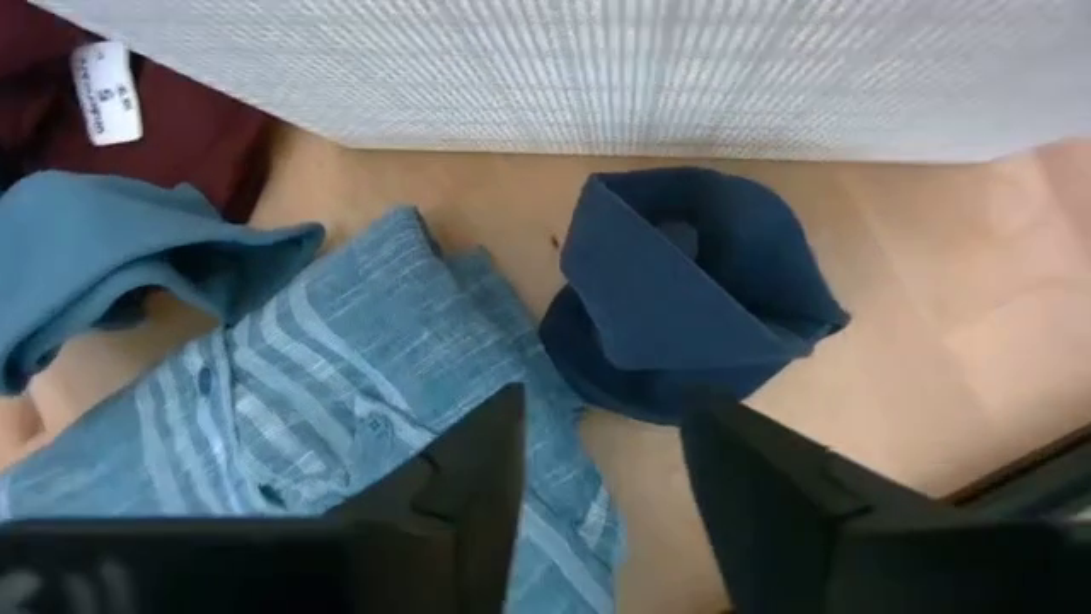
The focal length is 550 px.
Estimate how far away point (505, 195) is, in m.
0.276
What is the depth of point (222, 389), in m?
0.235
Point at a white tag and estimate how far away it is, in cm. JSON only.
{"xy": [99, 58], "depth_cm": 28.0}
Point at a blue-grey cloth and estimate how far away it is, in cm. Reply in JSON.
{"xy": [304, 398], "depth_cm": 23.2}
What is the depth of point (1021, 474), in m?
0.237
